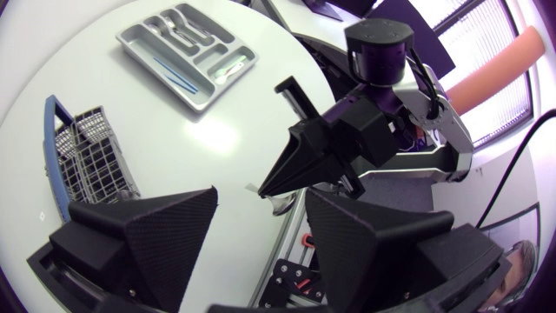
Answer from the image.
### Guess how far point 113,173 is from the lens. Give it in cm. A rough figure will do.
22 cm.

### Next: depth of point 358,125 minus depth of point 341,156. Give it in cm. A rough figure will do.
-5 cm.

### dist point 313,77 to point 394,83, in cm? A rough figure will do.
57 cm.

